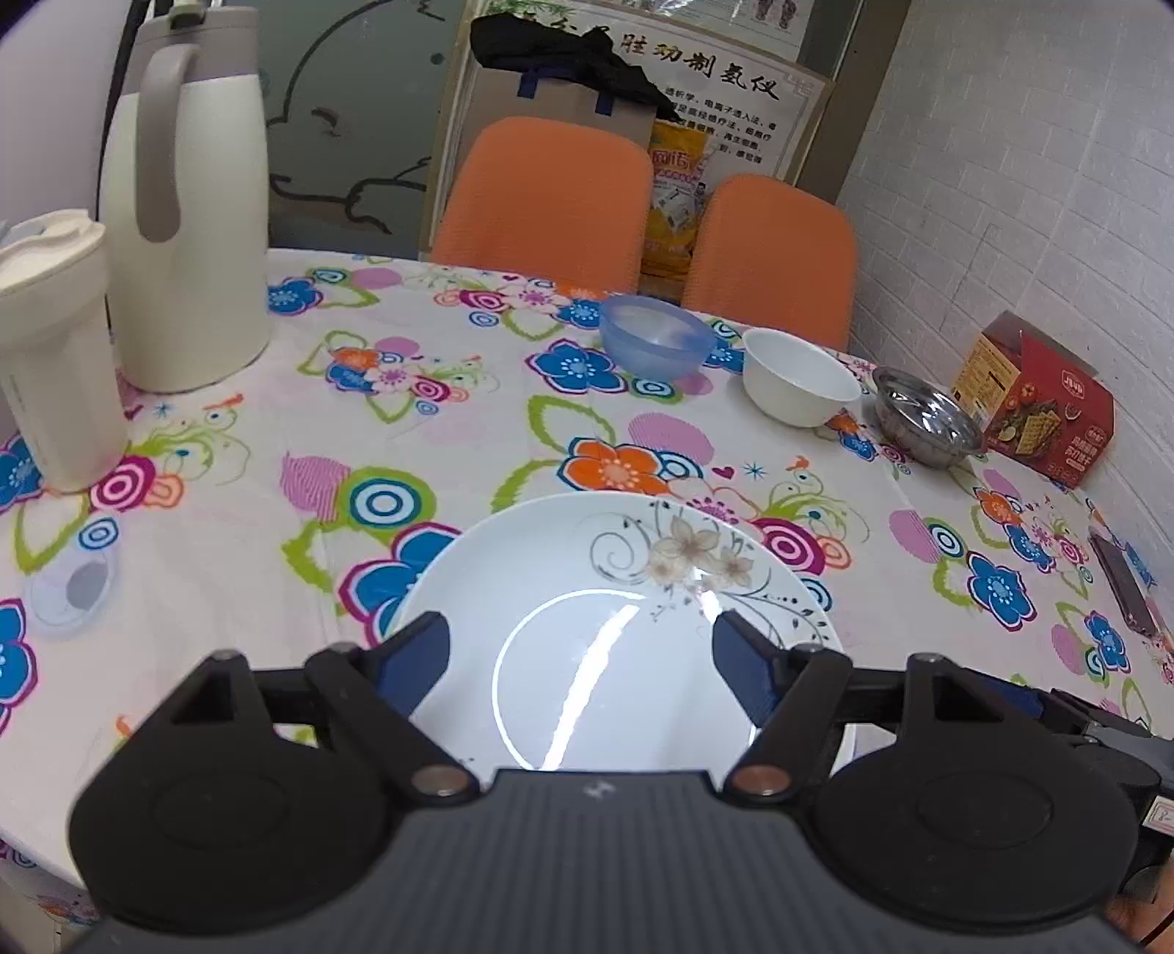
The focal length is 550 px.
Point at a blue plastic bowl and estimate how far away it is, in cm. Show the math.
Pixel: (646, 343)
Edge pixels: (600, 322), (706, 357)
Size in the image = √((706 − 600)² + (357 − 322)²) = 112 px
Physical size ≈ 8.7 cm
Distance = focal length × physical size ÷ size in the image = 550 × 8.7 ÷ 112 = 42.7 cm
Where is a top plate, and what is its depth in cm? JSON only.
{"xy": [580, 607], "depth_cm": 22.2}
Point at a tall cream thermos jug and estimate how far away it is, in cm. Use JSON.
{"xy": [189, 227], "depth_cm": 22.4}
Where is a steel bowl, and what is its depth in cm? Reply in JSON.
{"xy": [943, 445], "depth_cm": 43.9}
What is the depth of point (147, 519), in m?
0.213
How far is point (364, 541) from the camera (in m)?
0.252
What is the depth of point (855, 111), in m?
1.129
